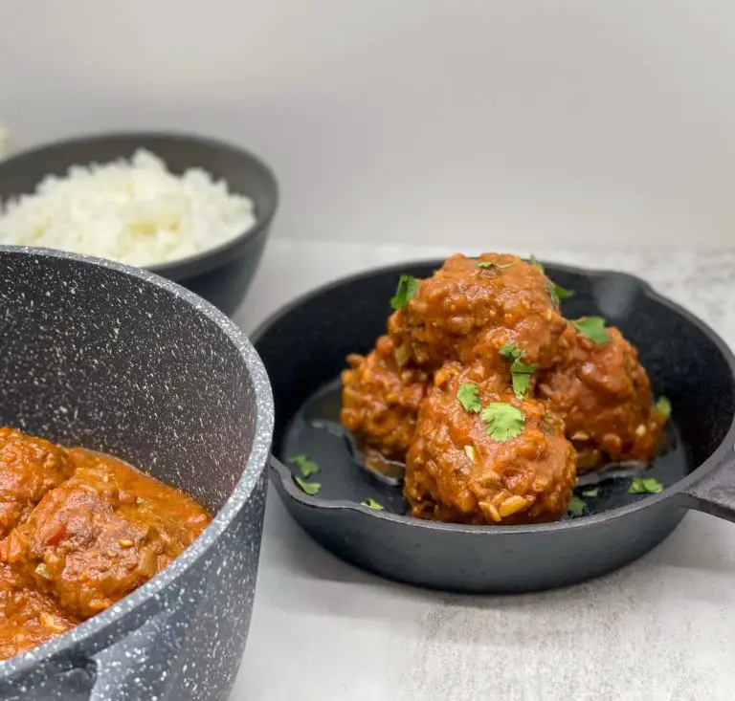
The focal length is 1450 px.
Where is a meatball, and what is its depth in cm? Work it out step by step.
Position in the image: (480, 313)
Edges: (389, 320), (555, 305)
Size in the image = √((555 - 389)² + (320 - 305)²) = 167 px
True size ≈ 5.6 cm
Distance from the camera = focal length · true size / size in the image = 1450 · 5.6 / 167 = 48.6 cm
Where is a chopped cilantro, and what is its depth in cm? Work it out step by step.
Position in the image: (518, 369)
Edges: (509, 343), (524, 395)
Size in the image = √((524 - 509)² + (395 - 343)²) = 54 px
True size ≈ 1.8 cm
Distance from the camera = focal length · true size / size in the image = 1450 · 1.8 / 54 = 48.3 cm
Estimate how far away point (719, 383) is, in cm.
51.6
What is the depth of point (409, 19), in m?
0.60
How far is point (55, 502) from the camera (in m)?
0.42
